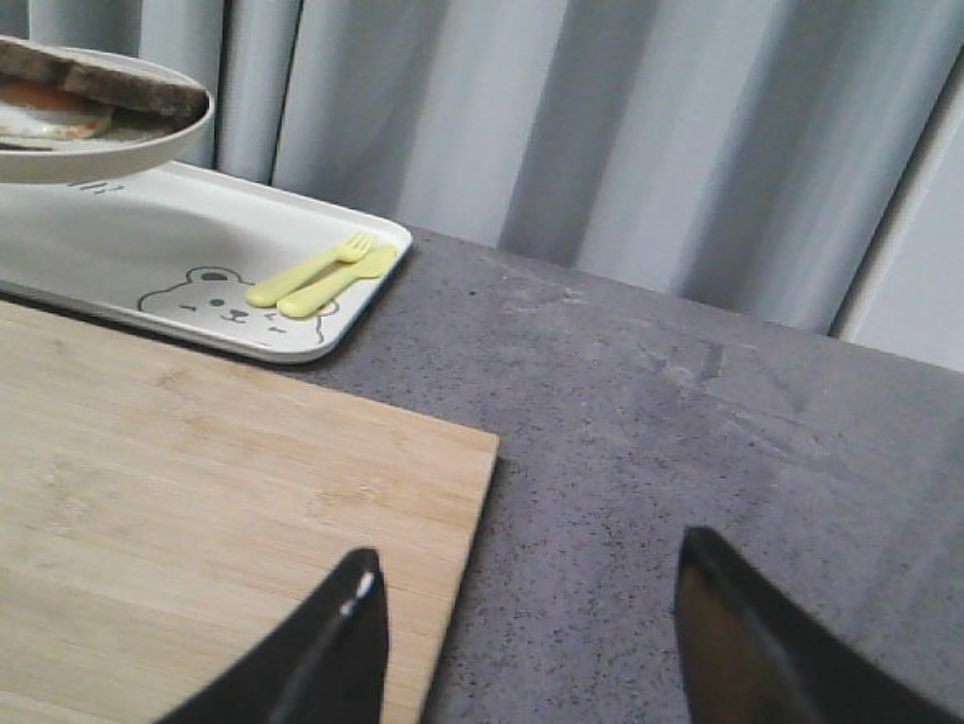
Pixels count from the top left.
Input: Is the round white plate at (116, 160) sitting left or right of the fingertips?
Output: Left, judging by the image.
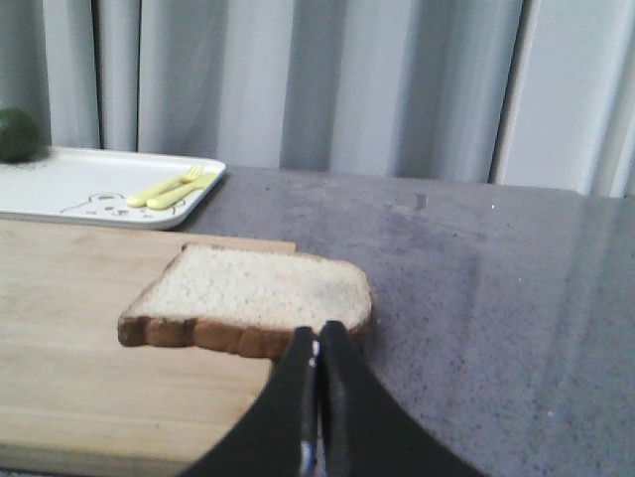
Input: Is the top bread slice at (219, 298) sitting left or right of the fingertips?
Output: Left, judging by the image.
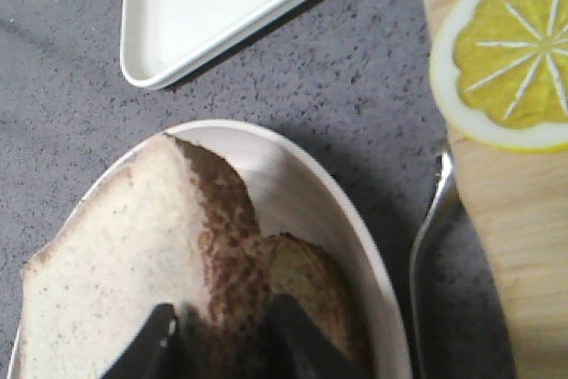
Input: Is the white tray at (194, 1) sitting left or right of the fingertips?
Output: Left, judging by the image.
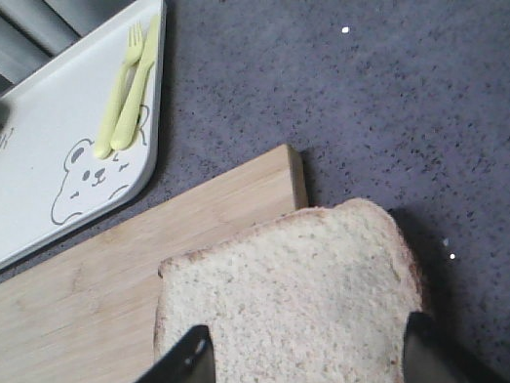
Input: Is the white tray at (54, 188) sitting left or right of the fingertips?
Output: Left, judging by the image.
